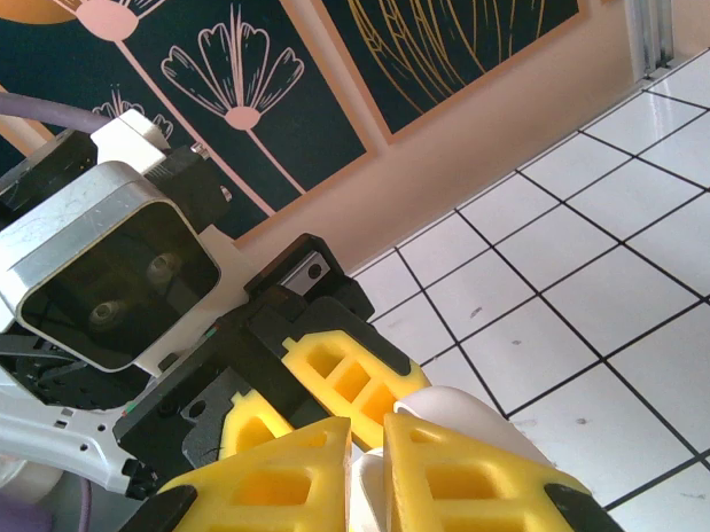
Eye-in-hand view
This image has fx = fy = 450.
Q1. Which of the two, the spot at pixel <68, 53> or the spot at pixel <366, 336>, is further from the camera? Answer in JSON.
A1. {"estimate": "spot at pixel <68, 53>"}

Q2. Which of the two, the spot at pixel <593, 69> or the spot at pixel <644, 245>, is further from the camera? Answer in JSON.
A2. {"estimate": "spot at pixel <593, 69>"}

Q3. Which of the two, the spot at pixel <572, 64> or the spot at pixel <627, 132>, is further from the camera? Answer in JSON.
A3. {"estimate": "spot at pixel <572, 64>"}

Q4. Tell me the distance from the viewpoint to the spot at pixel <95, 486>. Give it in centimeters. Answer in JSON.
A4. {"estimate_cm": 59.9}

